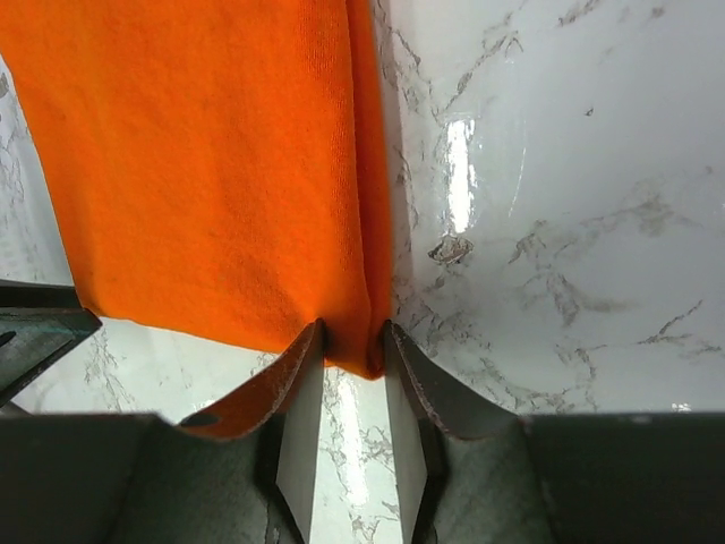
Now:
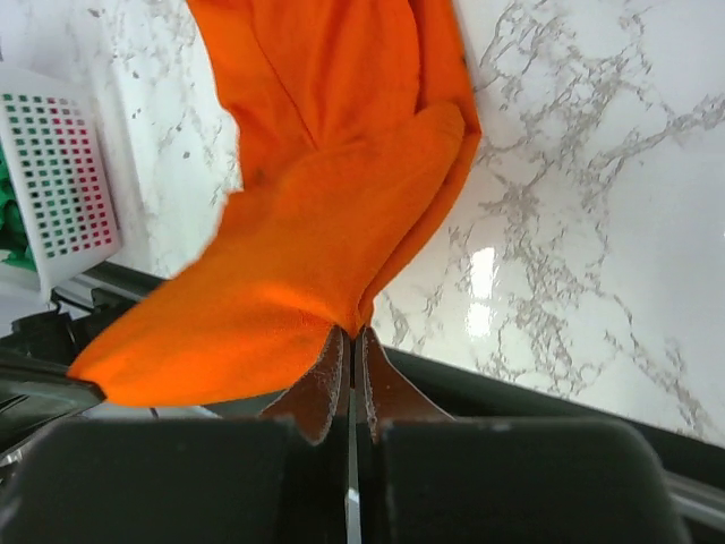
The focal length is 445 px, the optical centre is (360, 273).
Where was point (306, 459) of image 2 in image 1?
on the gripper
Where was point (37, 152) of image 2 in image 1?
out of view
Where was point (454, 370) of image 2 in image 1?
out of view
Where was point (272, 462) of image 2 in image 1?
on the gripper
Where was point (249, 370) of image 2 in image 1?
moved
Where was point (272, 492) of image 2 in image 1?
on the gripper
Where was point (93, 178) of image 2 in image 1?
out of view
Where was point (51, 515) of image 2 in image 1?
on the gripper
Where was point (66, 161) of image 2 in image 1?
out of view
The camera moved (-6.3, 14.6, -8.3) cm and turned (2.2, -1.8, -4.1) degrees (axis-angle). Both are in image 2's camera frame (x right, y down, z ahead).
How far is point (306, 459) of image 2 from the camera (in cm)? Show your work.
In image 1: it moves with the camera, so can't triangulate
Estimated depth ≈ 4.3 cm
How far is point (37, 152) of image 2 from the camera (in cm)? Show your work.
In image 1: out of view, so can't triangulate
Estimated depth ≈ 44.7 cm
